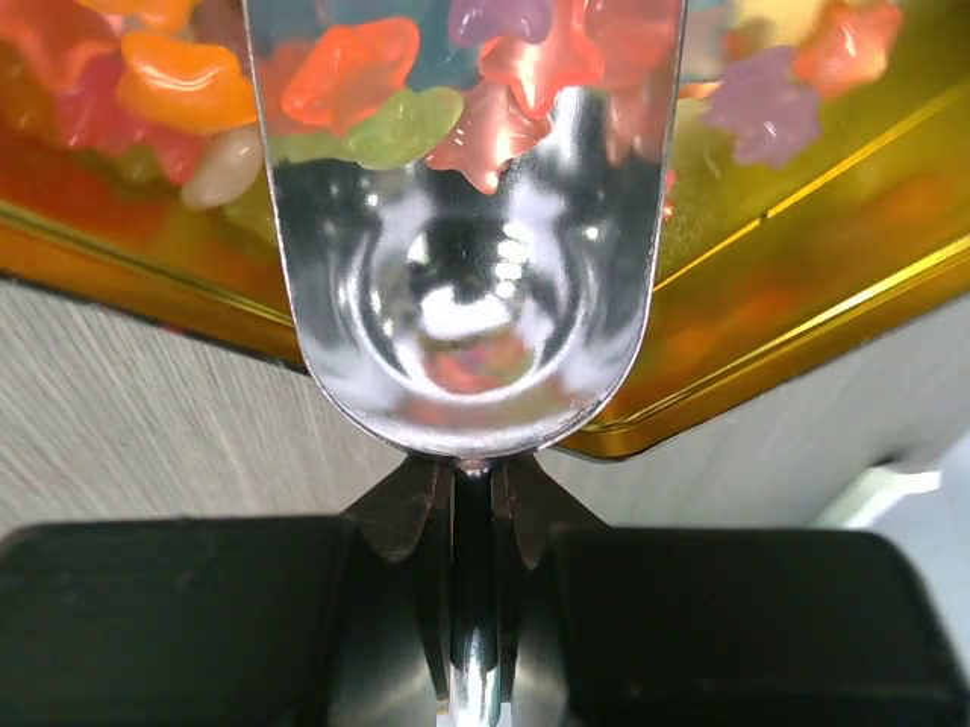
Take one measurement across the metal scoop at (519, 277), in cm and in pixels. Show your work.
True size ≈ 6.1 cm
Edges: (283, 257), (649, 289)
Size in the image = √((649 − 283)² + (289 − 257)²) = 367 px
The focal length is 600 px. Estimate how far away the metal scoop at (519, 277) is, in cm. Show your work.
Distance = focal length × true size / size in the image = 600 × 6.1 / 367 = 10.0 cm
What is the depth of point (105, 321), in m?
0.15
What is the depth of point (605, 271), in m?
0.10
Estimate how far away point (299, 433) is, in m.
0.21
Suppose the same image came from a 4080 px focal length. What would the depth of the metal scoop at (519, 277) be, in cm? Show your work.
Distance = focal length × true size / size in the image = 4080 × 6.1 / 367 = 67.8 cm
